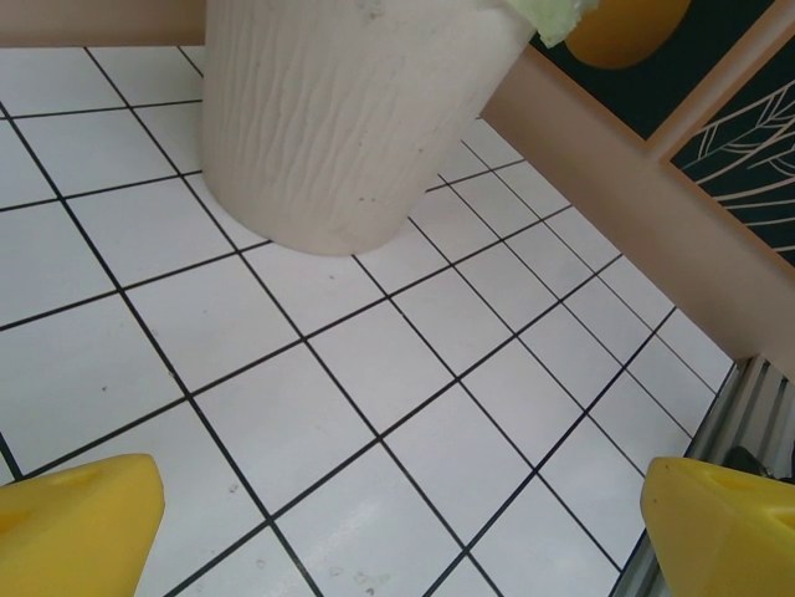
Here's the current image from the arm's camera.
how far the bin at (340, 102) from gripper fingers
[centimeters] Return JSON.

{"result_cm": 28.9}

